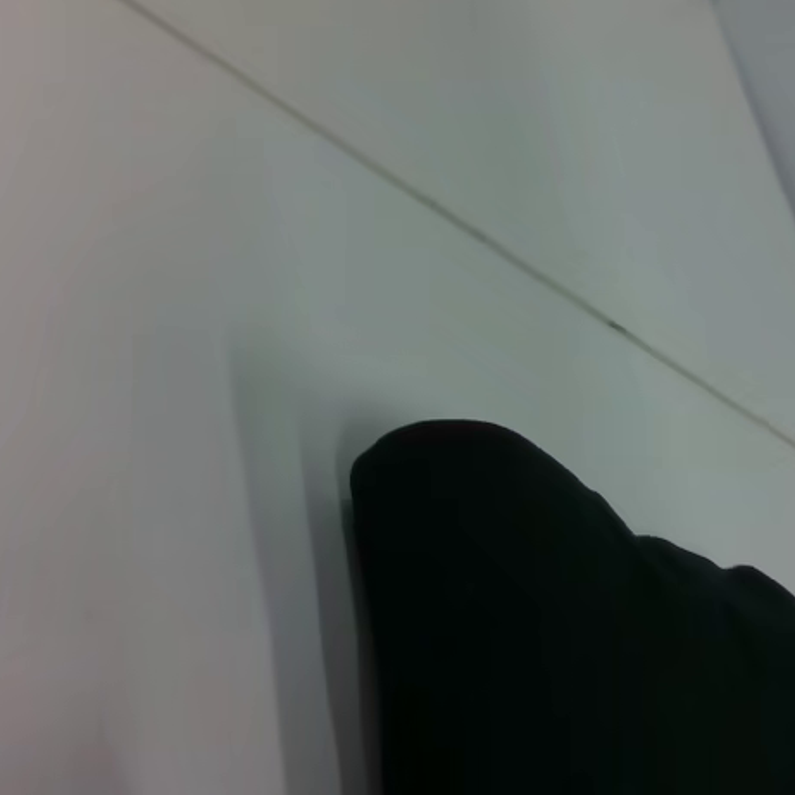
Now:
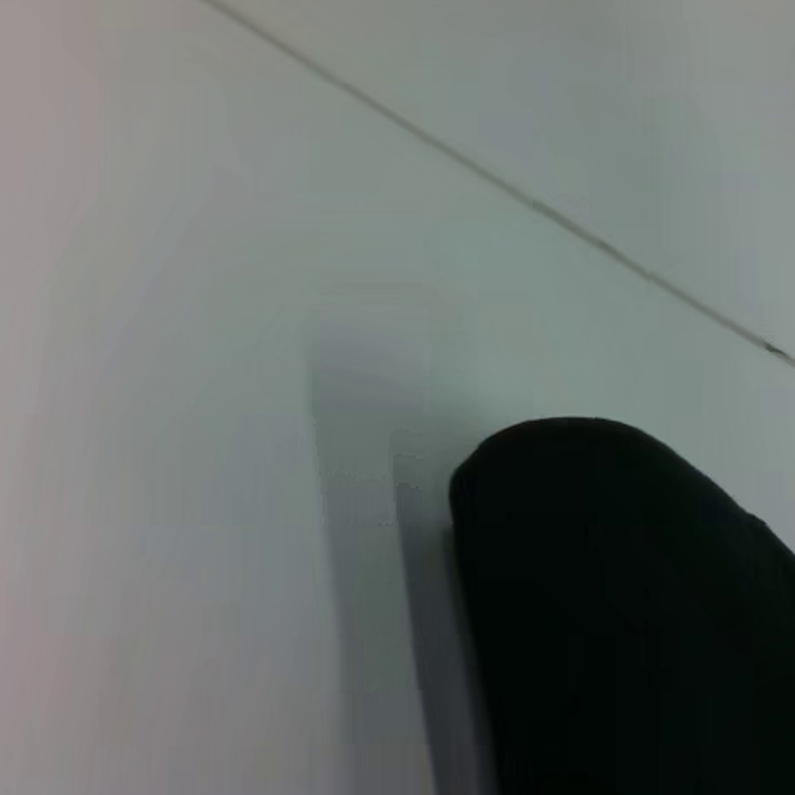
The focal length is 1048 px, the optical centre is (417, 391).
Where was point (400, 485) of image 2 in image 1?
[303, 464]
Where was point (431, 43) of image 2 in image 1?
[332, 39]
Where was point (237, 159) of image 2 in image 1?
[165, 167]
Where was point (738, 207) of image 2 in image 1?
[595, 190]
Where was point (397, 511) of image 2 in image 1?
[300, 486]
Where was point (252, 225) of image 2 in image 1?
[179, 230]
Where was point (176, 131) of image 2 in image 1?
[113, 143]
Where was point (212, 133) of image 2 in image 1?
[144, 142]
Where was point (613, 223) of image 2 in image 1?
[485, 211]
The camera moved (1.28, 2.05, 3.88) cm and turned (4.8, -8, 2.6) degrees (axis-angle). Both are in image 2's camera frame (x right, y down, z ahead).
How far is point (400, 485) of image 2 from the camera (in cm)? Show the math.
Same point in image 1: (303, 464)
Lens distortion: small
Corrected for the turn = (303, 464) rotated by (-4.8, 8, -2.6) degrees = (455, 554)
Parallax in y = 554 - 485 = 69 px
Pixels from centre = 554 - 391 = 163 px
Depth = (focal length · move down - pixels from centre · move ahead) / parallax = (1048 · 2.05 - 163 · 3.88) / 69 = (2148.4 - 632.44) / 69 = 1515.96 / 69 = 22.0 cm
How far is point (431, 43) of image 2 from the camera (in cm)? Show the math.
Same point in image 1: (332, 39)
Lens distortion: small
Corrected for the turn = (332, 39) rotated by (-4.8, 8, -2.6) degrees = (465, 136)
Parallax in y = 136 - 43 = 93 px
Pixels from centre = 136 - 391 = -255 px
Depth = (focal length · move down - pixels from centre · move ahead) / parallax = (1048 · 2.05 - (-255) · 3.88) / 93 = (2148.4 - (-989.4)) / 93 = 3137.8 / 93 = 33.7 cm
